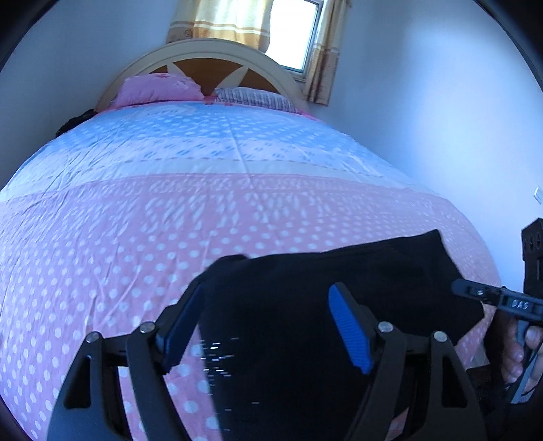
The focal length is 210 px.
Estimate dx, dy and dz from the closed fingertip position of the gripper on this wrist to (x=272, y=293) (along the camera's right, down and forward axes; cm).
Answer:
(0.5, 1.0, 1.7)

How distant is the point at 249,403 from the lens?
100 mm

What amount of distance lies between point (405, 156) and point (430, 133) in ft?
1.086

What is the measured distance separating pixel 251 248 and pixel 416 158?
170.6 centimetres

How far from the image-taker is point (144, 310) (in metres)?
0.151

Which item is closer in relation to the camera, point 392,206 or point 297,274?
point 297,274

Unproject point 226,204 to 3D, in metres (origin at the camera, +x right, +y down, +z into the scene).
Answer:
(-0.054, -0.040, 0.293)

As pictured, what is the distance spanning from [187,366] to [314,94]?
2.067 metres

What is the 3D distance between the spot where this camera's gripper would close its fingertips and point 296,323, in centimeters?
3.6

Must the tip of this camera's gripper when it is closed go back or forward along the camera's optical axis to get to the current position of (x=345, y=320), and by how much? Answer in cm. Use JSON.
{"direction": "back", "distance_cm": 4.3}

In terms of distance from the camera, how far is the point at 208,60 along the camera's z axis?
3.867 ft

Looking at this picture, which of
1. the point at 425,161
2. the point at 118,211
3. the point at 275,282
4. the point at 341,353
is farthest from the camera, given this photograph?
the point at 425,161

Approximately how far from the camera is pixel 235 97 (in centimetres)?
123.0

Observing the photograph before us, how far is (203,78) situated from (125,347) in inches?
71.38

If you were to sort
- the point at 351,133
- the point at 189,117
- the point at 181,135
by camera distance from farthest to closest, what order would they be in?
1. the point at 351,133
2. the point at 189,117
3. the point at 181,135

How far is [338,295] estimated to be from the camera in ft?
0.334

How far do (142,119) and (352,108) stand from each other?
2.016 m

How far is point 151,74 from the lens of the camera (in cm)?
91.6

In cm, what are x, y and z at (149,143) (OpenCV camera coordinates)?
(-29.4, -22.8, 43.8)

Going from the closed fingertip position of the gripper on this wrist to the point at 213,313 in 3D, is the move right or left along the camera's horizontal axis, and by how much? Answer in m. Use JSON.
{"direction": "left", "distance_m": 0.036}

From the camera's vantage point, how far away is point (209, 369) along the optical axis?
117 millimetres

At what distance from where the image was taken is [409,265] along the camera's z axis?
177mm

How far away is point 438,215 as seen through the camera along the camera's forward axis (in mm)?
432

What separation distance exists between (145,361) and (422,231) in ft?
1.534

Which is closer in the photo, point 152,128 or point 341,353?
point 341,353

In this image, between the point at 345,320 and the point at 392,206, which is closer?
the point at 345,320

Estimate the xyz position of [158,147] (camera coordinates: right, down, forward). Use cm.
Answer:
(-25.2, -20.3, 41.9)
